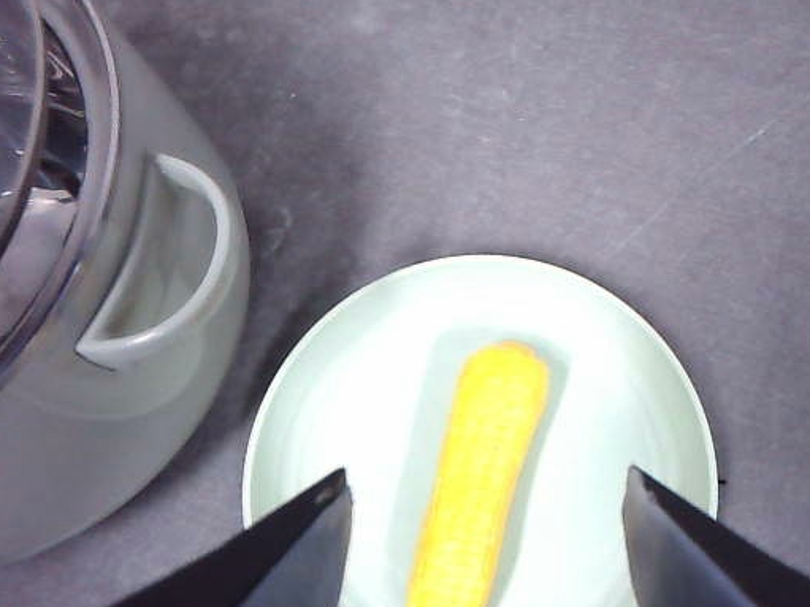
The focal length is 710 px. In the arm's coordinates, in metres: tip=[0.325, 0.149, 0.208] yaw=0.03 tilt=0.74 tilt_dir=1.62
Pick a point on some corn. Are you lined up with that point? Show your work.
Corn: pixel (479, 492)
Where the gripper would land if it went straight down: (491, 557)
Offset right in the picture ≈ -0.004 m
Offset up in the picture ≈ 0.024 m
Picture right, in the arm's axes = (cos(yaw), sin(yaw)) = (cos(0.03), sin(0.03)) = (1.000, 0.030)
Picture up, in the arm's axes = (-sin(yaw), cos(yaw)) = (-0.030, 1.000)
Move = offset right · picture right + offset up · picture up = -0.004 · (1.000, 0.030) + 0.024 · (-0.030, 1.000) = (-0.005, 0.024) m
Goal = tip + move = (0.325, 0.149) + (-0.005, 0.024) = (0.320, 0.173) m
Distance to move = √((-0.005)² + 0.024²) = 0.025 m
Lined up (within 0.02 m)? 0.025 ≥ 0.02, so no
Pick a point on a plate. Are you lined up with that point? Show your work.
Plate: pixel (650, 397)
Where the gripper would land if it went straight down: (491, 557)
Offset right in the picture ≈ 0.071 m
Offset up in the picture ≈ 0.072 m
Picture right, in the arm's axes = (cos(yaw), sin(yaw)) = (cos(0.03), sin(0.03)) = (1.000, 0.030)
Picture up, in the arm's axes = (-sin(yaw), cos(yaw)) = (-0.030, 1.000)
Move = offset right · picture right + offset up · picture up = 0.071 · (1.000, 0.030) + 0.072 · (-0.030, 1.000) = (0.069, 0.074) m
Goal = tip + move = (0.325, 0.149) + (0.069, 0.074) = (0.394, 0.223) m
Distance to move = √(0.069² + 0.074²) = 0.101 m
Lined up (within 0.02 m)? 0.101 ≥ 0.02, so no
